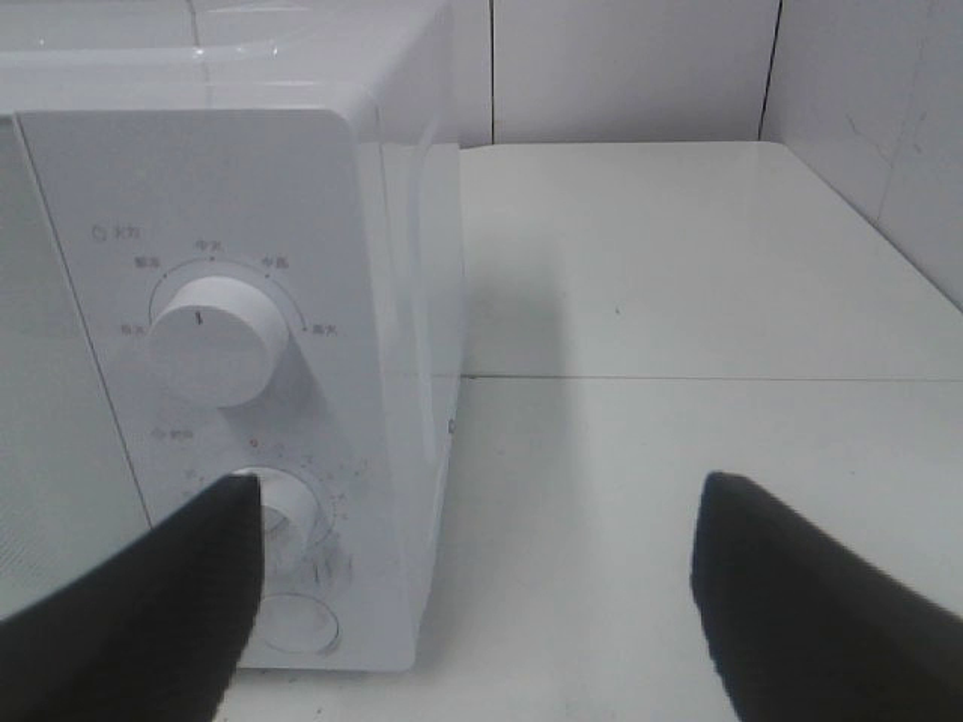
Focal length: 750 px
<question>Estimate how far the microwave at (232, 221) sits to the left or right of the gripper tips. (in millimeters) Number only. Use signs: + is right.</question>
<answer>-70</answer>
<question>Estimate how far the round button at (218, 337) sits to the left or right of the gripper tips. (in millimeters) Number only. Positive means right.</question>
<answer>-74</answer>
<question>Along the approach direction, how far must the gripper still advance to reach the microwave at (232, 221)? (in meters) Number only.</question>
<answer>0.11</answer>
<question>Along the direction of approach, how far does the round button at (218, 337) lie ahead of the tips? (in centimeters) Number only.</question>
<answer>10</answer>
